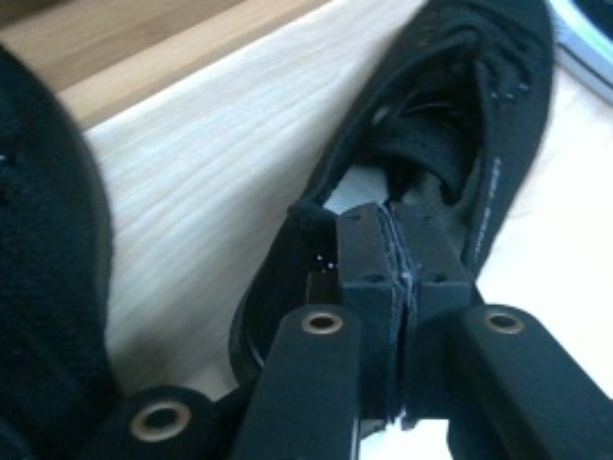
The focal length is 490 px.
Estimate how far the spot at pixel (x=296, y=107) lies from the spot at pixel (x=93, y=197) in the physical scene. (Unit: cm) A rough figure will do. 12 centimeters
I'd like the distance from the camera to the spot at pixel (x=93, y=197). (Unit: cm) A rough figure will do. 21 centimeters
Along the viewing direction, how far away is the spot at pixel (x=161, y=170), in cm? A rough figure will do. 26 centimeters
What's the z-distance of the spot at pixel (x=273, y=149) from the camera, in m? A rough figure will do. 0.27 meters
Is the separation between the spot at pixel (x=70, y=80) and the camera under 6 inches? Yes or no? No
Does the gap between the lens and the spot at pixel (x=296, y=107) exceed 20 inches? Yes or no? No
